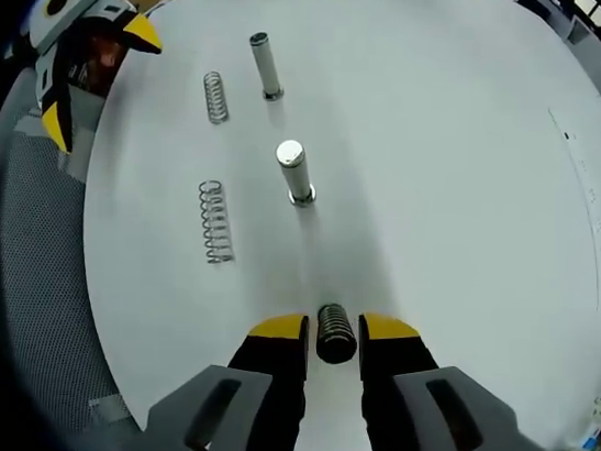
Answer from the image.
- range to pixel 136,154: 6.6 in.
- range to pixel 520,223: 4.9 in.
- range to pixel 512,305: 4.6 in.
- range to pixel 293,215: 5.7 in.
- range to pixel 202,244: 5.8 in.
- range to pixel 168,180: 6.2 in.
